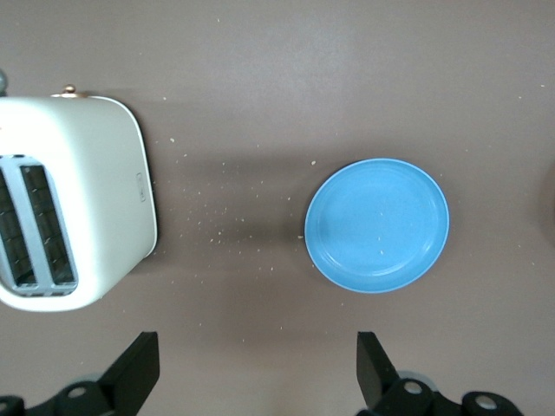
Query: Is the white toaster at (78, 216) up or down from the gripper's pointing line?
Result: up
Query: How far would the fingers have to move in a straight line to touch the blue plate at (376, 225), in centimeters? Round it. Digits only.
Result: 35
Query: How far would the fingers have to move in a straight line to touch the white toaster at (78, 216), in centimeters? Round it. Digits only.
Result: 26
